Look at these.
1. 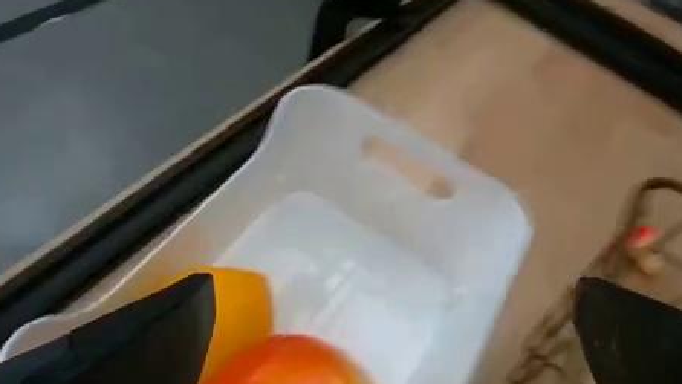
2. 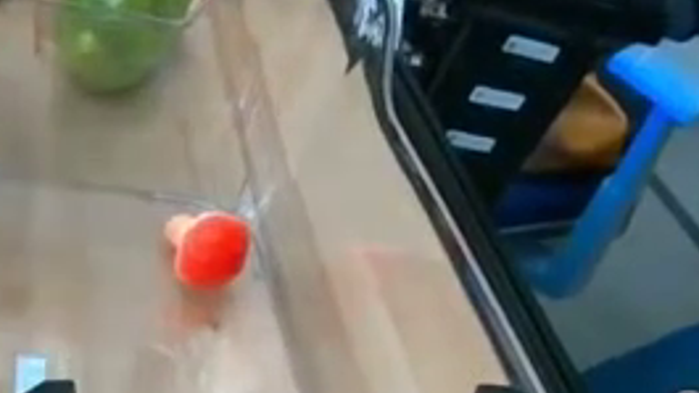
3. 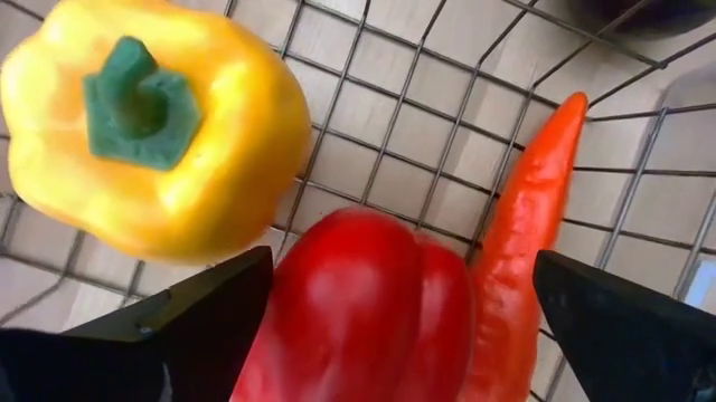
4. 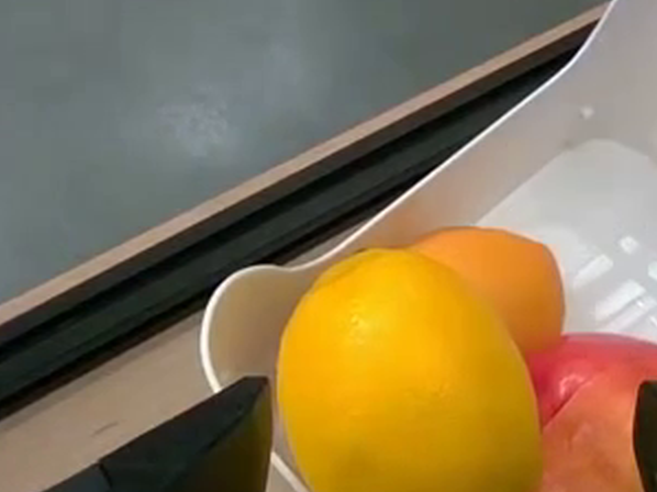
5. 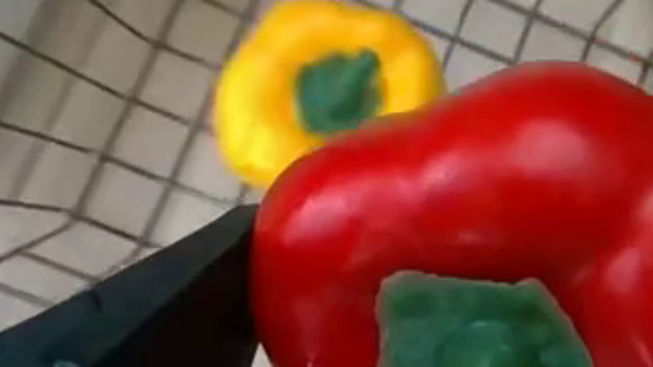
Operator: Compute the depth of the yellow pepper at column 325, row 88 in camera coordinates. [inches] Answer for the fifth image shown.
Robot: 8.5 inches
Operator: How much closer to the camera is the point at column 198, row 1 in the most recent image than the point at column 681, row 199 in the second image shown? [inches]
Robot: 98.9 inches
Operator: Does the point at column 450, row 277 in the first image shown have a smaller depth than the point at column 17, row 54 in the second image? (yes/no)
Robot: yes
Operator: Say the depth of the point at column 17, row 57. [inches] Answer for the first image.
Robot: 57.3 inches
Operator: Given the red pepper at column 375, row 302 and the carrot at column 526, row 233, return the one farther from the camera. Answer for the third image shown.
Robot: the carrot
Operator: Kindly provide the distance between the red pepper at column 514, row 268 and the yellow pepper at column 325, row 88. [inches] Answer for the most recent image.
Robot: 5.6 inches
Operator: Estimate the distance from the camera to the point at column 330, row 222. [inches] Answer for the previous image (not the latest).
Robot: 10.3 inches
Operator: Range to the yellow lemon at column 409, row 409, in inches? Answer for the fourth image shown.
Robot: 5.0 inches
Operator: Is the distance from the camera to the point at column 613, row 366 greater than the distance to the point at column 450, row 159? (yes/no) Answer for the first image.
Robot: no
